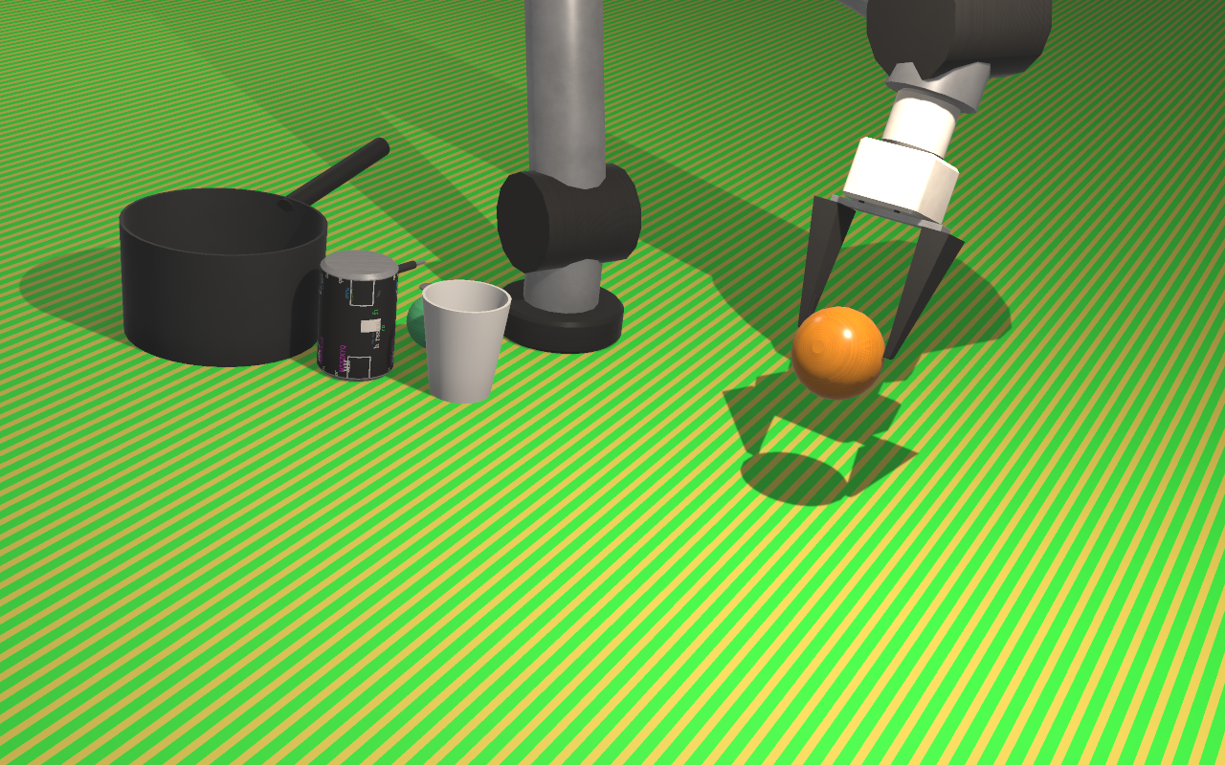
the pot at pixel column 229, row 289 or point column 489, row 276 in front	pot at pixel column 229, row 289
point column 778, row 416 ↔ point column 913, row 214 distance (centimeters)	33
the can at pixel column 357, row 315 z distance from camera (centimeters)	159
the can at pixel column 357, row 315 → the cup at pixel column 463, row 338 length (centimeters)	11
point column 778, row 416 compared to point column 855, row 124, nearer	point column 778, row 416
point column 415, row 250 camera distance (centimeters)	197
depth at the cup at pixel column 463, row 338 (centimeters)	156
